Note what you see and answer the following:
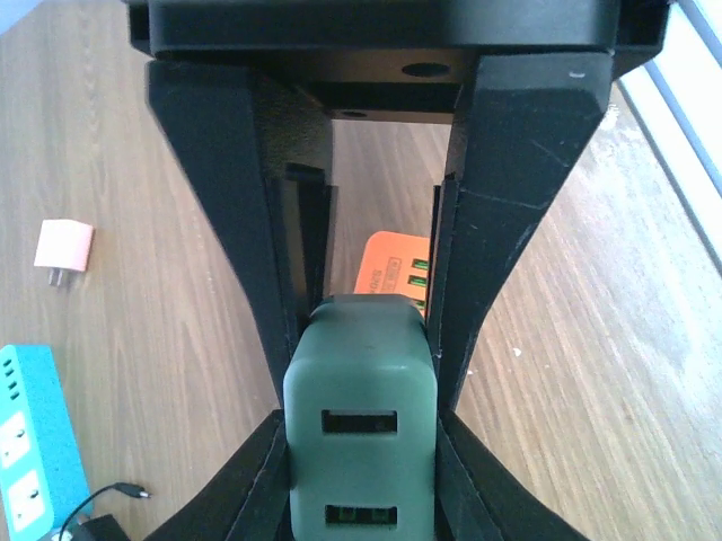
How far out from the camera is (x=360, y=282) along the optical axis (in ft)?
0.842

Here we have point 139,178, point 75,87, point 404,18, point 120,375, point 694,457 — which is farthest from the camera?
point 75,87

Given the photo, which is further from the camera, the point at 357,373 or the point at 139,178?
the point at 139,178

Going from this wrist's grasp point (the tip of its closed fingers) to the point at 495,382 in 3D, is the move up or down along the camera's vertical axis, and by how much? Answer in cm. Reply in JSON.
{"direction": "down", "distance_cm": 2.6}

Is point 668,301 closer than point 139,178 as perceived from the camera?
Yes

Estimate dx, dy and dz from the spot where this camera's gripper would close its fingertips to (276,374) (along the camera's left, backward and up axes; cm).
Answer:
(1.9, -0.1, 1.3)

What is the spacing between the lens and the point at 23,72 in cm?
50.1

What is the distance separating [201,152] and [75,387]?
0.391 meters

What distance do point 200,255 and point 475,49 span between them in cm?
32.1

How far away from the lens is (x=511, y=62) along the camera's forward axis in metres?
0.062

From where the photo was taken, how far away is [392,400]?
0.075 m

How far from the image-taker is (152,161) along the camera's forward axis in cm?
39.0

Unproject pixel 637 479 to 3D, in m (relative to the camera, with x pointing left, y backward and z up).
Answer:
(-0.136, -0.214, -0.100)

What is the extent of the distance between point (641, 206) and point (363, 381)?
226 mm

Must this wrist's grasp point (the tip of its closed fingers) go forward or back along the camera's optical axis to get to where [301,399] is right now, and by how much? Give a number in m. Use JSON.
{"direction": "back", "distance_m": 0.019}

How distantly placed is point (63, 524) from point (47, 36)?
503 millimetres

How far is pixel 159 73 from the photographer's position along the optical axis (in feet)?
0.233

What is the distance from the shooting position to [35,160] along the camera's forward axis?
461 mm

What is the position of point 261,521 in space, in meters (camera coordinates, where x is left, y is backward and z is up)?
(0.015, -0.067, -0.038)

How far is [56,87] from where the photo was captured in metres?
0.470

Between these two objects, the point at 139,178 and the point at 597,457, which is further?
the point at 139,178

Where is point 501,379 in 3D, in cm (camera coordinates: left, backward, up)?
(-7.9, -24.7, -5.8)

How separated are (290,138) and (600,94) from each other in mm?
54

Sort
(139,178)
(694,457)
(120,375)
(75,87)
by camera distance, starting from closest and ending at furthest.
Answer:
(694,457) < (120,375) < (139,178) < (75,87)

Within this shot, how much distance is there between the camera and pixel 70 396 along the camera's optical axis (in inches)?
14.86

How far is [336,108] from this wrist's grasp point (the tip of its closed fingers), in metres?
0.077
